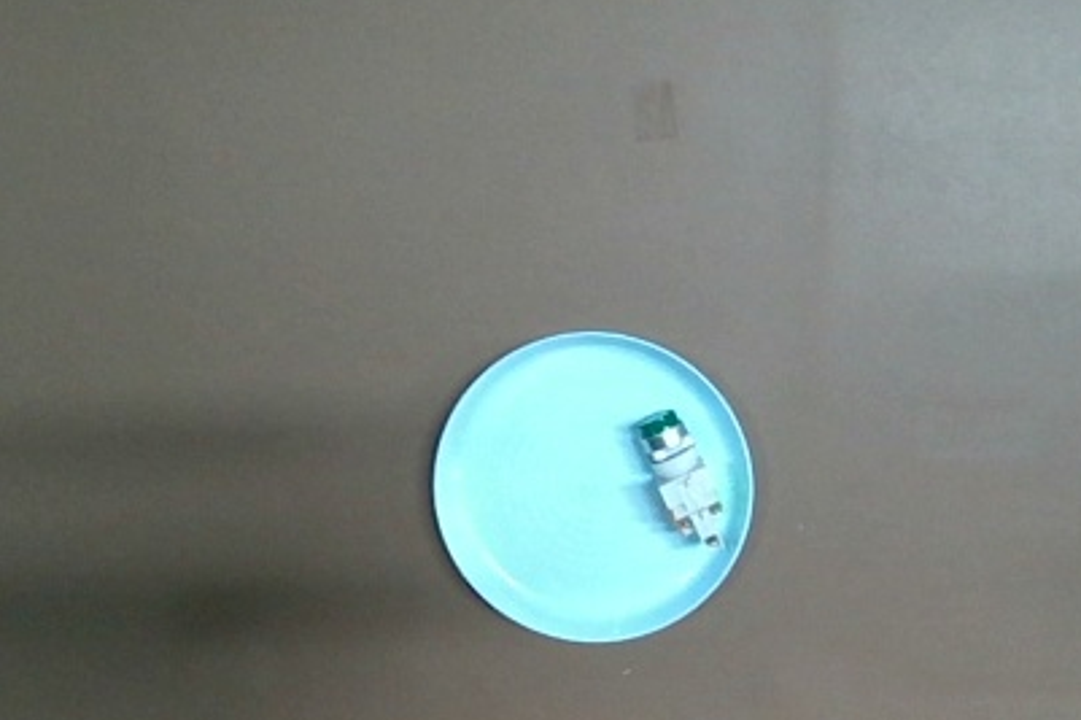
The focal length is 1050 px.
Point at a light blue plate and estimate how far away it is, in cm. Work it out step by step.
Location: (551, 513)
Edges: (435, 486), (753, 486)
Size in pixels = 753 − 435 = 318 px
Real size ≈ 18.5 cm
Distance from the camera = focal length × real size ÷ size in pixels = 1050 × 18.5 ÷ 318 = 61.1 cm
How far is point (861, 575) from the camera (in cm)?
63.5
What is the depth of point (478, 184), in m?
0.580
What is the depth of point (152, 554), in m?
0.629
